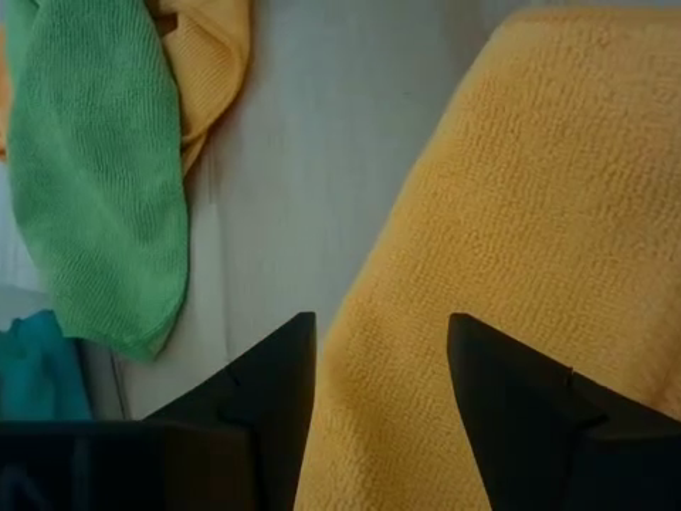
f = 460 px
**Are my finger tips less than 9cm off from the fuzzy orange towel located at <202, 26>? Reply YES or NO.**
NO

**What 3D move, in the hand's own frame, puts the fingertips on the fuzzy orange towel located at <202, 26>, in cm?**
Left: 8.4cm, then up: 8.7cm, then forward: 15.6cm

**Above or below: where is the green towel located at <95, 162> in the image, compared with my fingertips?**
Above

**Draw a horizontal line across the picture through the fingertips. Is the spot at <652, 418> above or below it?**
Below

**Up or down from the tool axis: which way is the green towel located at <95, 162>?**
Up

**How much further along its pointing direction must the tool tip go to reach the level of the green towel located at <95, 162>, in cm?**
13.1cm

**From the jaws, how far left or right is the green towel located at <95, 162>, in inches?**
Left: 5.3in

